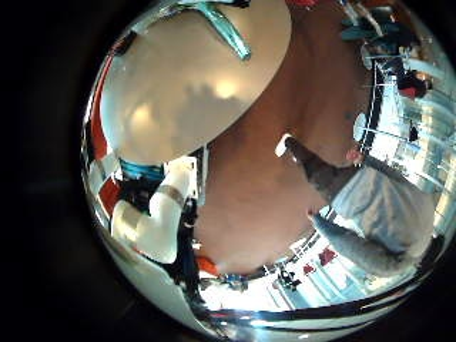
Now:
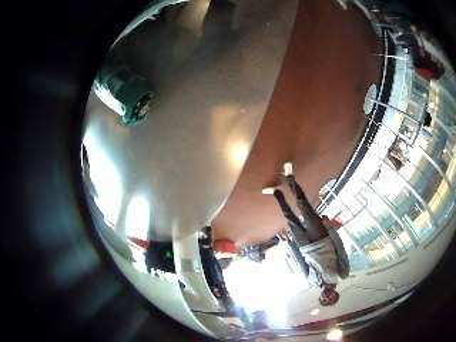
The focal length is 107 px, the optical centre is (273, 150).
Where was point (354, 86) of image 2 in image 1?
[342, 114]
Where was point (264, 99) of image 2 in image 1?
[273, 71]
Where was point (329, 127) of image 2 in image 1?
[321, 149]
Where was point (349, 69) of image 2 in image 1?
[338, 99]
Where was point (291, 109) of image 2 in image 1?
[287, 127]
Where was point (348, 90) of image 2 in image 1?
[337, 117]
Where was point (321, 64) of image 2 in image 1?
[313, 95]
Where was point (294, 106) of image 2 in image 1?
[290, 125]
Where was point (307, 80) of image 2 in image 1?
[301, 106]
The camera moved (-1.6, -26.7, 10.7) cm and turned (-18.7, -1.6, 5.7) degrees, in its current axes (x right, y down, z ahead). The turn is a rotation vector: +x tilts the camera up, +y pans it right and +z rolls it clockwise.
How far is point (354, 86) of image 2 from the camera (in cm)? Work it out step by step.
Same point in image 1: (342, 114)
Lens distortion: too large to triangulate
Estimated depth ~ 108.0 cm
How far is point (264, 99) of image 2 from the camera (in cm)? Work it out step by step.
Same point in image 1: (273, 71)
Lens distortion: too large to triangulate
Estimated depth ~ 7.2 cm
